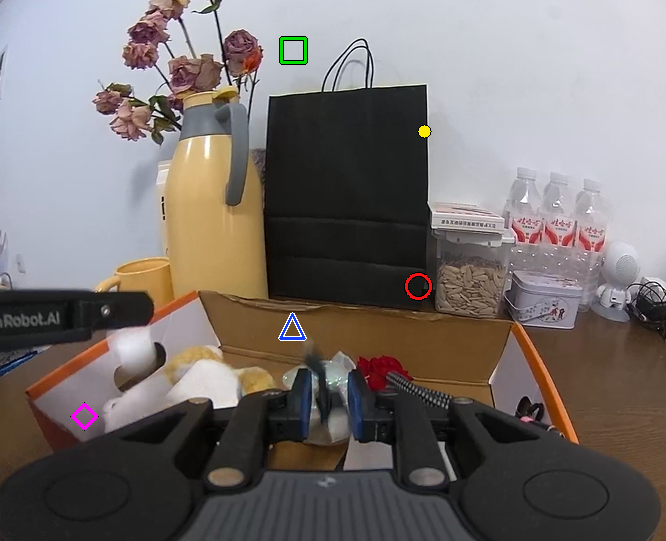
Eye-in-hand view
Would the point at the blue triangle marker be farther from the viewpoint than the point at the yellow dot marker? no
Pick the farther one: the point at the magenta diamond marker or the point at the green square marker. point at the green square marker
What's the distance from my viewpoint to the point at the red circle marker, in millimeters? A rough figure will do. 481
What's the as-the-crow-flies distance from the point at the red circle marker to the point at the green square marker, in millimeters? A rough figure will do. 488
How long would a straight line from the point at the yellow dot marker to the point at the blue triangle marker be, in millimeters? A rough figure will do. 307
